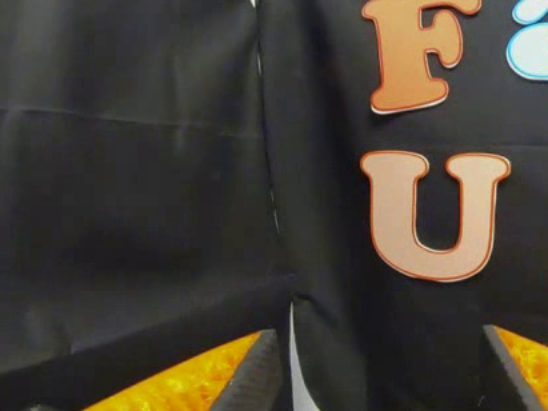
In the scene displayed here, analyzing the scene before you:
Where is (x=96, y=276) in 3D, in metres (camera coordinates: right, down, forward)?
(-0.274, 0.127, 0.607)

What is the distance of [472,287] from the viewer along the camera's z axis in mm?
730

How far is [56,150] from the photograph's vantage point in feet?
1.867

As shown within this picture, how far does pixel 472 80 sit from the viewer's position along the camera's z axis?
69.1 cm

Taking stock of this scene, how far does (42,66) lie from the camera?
1.775 ft

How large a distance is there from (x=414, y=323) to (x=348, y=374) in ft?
0.928

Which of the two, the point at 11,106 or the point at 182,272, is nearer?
the point at 11,106

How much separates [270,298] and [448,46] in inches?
27.49

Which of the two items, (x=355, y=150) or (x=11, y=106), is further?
(x=355, y=150)

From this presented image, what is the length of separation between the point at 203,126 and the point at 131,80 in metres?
0.183

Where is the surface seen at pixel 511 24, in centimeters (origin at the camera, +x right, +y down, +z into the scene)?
(43.3, -38.3, 63.9)

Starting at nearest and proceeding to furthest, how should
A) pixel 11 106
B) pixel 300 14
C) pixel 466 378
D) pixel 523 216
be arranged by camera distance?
1. pixel 11 106
2. pixel 523 216
3. pixel 466 378
4. pixel 300 14

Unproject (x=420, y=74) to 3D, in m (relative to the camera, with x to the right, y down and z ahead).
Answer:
(0.276, -0.286, 0.744)

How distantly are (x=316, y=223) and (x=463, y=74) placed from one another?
18.40 inches

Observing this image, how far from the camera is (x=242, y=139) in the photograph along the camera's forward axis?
0.897m

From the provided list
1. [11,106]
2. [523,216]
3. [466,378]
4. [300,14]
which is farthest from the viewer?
[300,14]

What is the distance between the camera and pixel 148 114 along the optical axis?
0.708 m

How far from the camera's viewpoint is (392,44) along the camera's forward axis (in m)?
0.771

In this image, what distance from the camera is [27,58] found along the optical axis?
20.43 inches

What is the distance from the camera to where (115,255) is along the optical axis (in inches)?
25.10

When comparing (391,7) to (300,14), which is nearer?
(391,7)

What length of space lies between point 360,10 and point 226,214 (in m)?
0.561

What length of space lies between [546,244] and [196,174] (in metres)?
0.651
